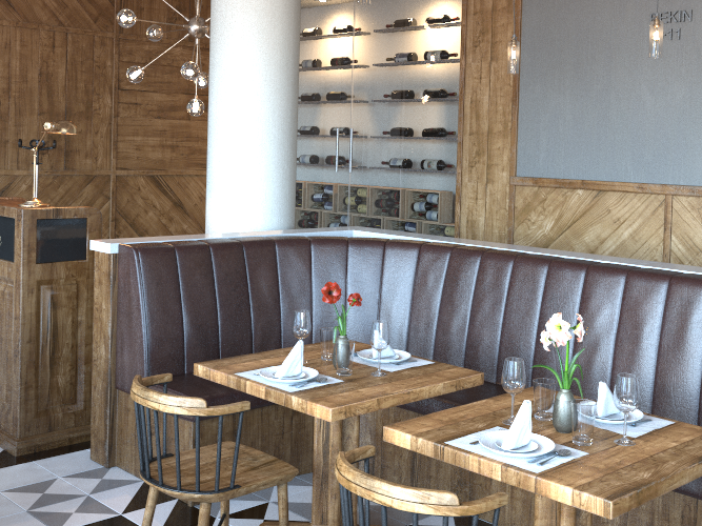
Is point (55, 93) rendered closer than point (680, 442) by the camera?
No

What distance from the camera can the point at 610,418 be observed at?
3.27 meters

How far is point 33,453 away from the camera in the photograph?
508 cm

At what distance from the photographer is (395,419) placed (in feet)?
15.5

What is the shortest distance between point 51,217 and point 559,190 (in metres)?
3.83

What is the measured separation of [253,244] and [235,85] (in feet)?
4.15

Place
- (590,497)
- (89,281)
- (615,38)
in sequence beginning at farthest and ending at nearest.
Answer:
(615,38), (89,281), (590,497)

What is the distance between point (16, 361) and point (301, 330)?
192 cm

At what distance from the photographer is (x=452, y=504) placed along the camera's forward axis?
2.40 metres

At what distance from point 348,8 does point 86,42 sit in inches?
101

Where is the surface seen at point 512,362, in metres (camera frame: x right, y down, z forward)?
(0.54, 0.33, 3.14)

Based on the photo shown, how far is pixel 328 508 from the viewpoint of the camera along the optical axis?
389 centimetres

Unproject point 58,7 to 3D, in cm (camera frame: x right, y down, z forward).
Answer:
(-278, -242, 870)

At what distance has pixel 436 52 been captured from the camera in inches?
313

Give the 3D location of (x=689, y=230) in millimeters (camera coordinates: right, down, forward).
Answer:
(2320, -220, 6359)

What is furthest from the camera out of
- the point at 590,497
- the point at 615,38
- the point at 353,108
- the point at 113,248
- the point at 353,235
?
the point at 353,108

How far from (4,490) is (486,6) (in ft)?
16.7

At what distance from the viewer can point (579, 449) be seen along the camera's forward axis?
2.93 metres

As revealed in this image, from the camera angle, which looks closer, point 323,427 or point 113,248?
point 323,427

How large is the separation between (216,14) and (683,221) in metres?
3.46

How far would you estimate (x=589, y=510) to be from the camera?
2569mm

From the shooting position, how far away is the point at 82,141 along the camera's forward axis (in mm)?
9040

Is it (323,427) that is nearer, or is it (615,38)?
(323,427)
